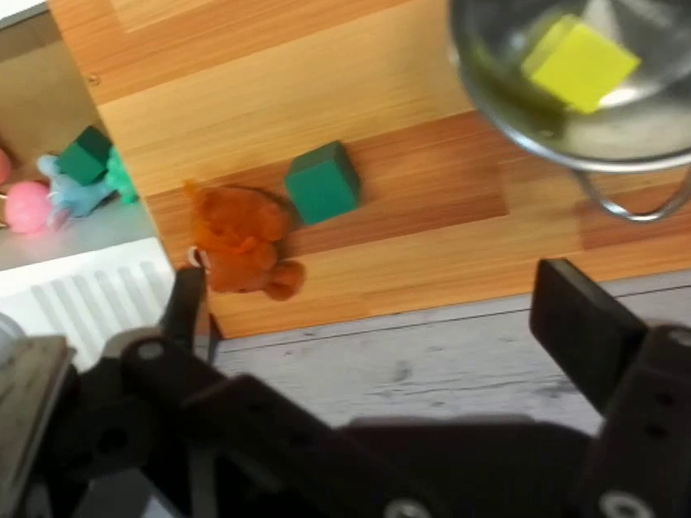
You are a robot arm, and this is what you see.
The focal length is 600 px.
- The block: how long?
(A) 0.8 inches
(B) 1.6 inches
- (B)
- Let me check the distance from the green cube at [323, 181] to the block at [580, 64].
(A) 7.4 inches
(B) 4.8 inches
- (B)
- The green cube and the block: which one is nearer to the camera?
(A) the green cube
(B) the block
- (B)
